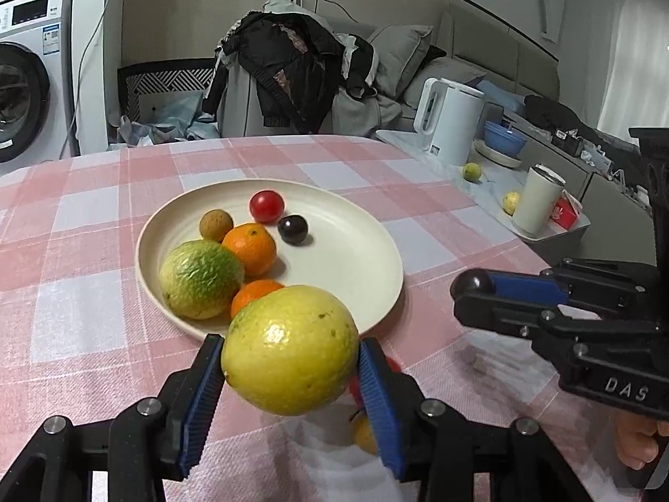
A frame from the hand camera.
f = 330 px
For my lab report, what is the width of the yellow fruit at <289, 351>?
Answer: 4.6cm
If I'm looking through this camera, how far away is the cream plate at <349, 256>?
Answer: 27.4cm
What distance separates the washing machine at <32, 120> from the camera?
Answer: 83.5cm
